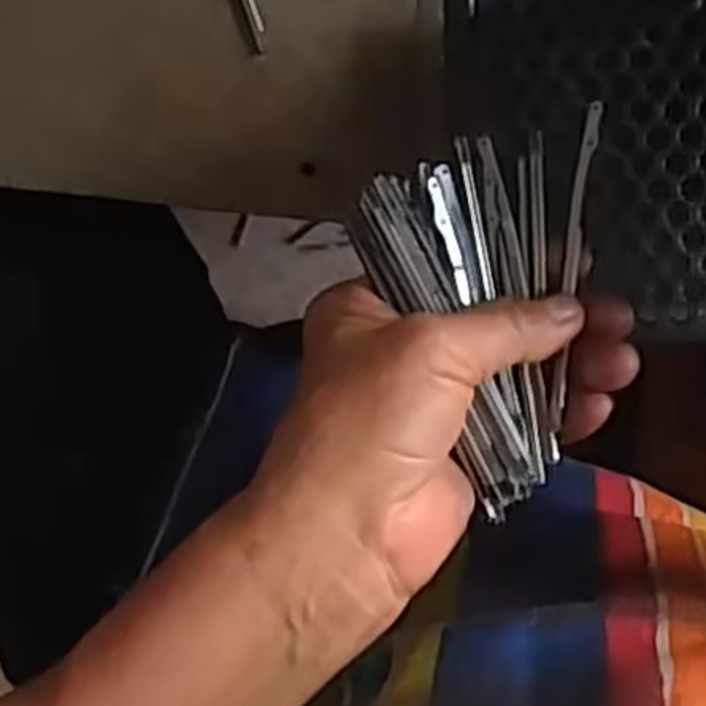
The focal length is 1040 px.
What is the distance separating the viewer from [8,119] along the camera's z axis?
1.490 feet

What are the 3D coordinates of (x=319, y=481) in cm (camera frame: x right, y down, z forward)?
(-0.9, 3.5, 28.5)

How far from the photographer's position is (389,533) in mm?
292

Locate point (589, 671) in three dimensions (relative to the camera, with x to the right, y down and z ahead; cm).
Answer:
(6.9, 9.2, 29.6)

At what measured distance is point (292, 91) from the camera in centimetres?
45.4

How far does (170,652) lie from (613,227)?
203mm

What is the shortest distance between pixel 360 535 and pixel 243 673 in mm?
51

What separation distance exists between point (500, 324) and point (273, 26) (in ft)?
0.686

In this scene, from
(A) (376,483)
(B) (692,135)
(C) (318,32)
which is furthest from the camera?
(C) (318,32)

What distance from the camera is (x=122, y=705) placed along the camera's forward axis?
0.287 m

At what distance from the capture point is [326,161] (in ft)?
1.502

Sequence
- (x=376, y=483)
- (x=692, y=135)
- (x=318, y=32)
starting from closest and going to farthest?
(x=376, y=483) < (x=692, y=135) < (x=318, y=32)

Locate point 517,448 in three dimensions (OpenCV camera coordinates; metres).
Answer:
(0.053, 0.030, 0.327)

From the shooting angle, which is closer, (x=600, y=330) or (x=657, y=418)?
(x=600, y=330)

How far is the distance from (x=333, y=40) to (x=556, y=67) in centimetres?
12.2

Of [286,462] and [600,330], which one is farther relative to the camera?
[600,330]

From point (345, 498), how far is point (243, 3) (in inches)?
10.06

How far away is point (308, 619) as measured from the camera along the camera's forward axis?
0.290 m

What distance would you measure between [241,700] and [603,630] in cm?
11.0

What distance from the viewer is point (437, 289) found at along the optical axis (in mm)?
321

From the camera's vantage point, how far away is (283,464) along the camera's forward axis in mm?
291

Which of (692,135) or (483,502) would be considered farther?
(692,135)

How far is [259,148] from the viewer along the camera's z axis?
45.8 centimetres
